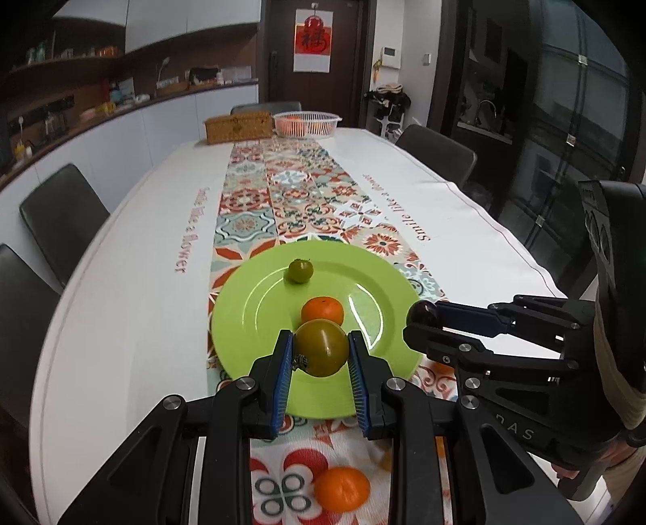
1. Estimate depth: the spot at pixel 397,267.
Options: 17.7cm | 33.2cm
33.2cm
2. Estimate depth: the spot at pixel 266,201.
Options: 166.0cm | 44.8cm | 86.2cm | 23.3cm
44.8cm
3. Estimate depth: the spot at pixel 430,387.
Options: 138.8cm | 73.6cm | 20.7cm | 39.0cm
20.7cm
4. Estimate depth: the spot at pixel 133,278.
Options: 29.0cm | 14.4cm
29.0cm
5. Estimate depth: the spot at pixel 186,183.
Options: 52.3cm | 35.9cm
52.3cm
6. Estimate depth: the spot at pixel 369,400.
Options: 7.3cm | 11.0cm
7.3cm
